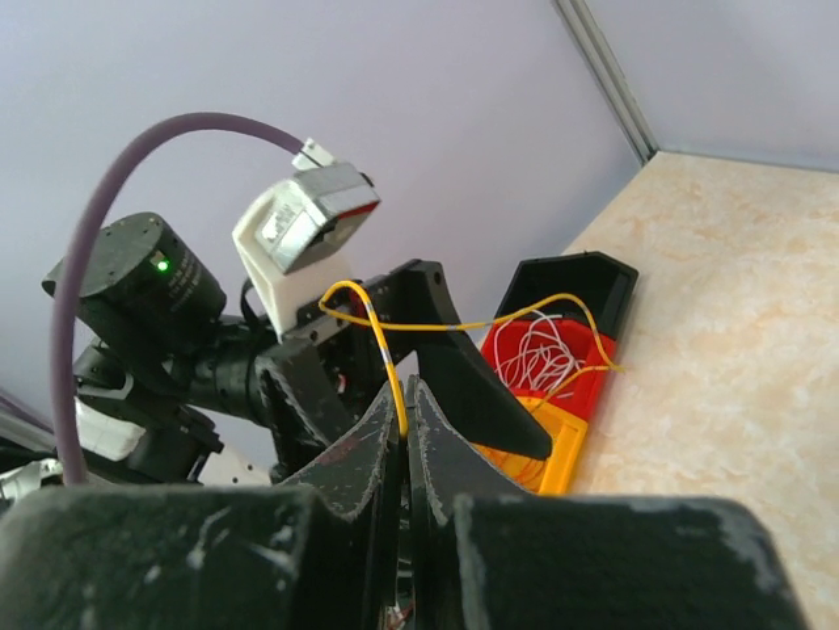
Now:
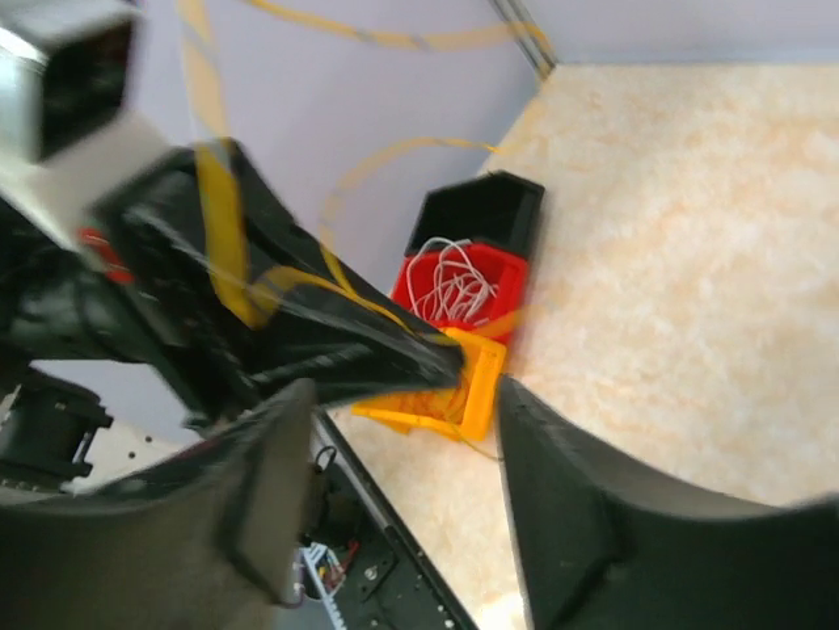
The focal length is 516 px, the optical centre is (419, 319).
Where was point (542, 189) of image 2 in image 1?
[635, 273]
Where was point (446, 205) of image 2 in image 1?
[537, 276]
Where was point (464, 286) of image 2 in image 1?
[551, 358]
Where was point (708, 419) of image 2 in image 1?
[796, 531]
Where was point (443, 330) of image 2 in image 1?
[527, 399]
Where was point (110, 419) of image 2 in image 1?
[222, 445]
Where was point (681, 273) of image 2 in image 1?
[774, 378]
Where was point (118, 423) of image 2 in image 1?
[227, 449]
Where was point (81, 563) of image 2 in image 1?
on the gripper
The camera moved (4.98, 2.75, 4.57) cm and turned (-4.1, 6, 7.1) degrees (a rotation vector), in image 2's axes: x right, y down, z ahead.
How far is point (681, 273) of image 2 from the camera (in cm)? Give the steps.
Same point in image 1: (774, 378)
Lens distortion: small
Without the rotation = (774, 378) rotated by (4.1, -6, -7.1) degrees = (701, 300)
Parallax in y = 300 - 273 = 27 px
Pixels from centre = 300 - 319 = -19 px
Depth = (focal length × move down - pixels from centre × move ahead) / parallax = (516 × 2.75 - (-19) × 4.57) / 27 = (1419 - (-86.83)) / 27 = 1505.83 / 27 = 55.8 cm
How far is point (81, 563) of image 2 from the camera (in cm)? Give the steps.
Same point in image 1: it moves with the camera, so can't triangulate
Estimated depth ≈ 4.8 cm
